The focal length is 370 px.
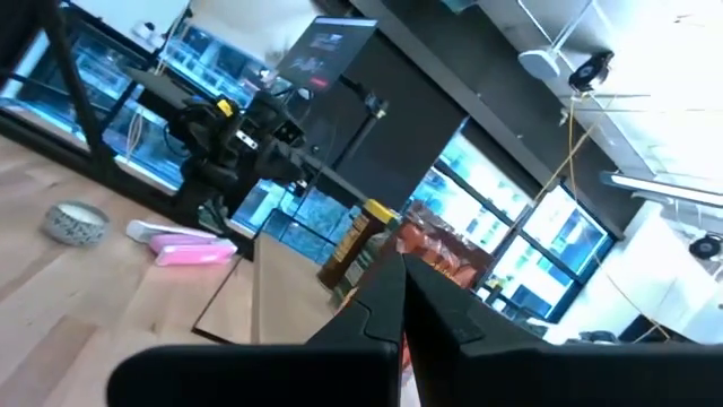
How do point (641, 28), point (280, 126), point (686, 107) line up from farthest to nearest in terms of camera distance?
point (686, 107) → point (641, 28) → point (280, 126)

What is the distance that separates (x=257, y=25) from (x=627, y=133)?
3.91 meters

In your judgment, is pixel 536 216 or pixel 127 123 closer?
pixel 127 123

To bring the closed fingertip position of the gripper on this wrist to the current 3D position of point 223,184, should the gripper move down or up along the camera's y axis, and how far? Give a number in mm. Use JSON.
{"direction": "up", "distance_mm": 58}

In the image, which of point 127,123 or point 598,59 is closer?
point 127,123

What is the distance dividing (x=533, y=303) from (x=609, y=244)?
1255mm

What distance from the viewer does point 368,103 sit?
5.008 ft

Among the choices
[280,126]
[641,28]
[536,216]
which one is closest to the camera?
[280,126]

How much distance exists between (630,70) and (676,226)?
2.30m

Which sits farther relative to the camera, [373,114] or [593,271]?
[593,271]

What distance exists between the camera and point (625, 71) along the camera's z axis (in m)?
3.26

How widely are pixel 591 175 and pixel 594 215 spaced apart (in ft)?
1.72

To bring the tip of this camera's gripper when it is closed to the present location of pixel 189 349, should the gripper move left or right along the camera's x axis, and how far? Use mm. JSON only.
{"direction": "left", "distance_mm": 28}

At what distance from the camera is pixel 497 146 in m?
4.13

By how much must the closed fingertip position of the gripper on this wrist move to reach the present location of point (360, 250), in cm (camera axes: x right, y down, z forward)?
(-1.9, 3.0, 29.0)

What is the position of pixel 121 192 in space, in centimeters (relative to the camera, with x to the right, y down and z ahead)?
(-44.2, -2.3, 64.9)

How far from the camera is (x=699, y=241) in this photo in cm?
411.4

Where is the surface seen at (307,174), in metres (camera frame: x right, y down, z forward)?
(-0.114, -0.057, 0.683)

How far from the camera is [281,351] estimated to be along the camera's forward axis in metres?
0.04

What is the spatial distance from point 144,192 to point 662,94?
4071 mm

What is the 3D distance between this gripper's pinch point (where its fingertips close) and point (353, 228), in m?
0.30

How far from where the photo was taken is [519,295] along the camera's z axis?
4595 millimetres

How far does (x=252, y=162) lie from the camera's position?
0.58m

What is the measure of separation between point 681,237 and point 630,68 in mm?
2379

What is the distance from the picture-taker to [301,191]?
26.60 inches

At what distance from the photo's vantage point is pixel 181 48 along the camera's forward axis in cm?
300.1

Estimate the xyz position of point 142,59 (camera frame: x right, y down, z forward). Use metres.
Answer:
(-1.710, -1.105, 2.745)
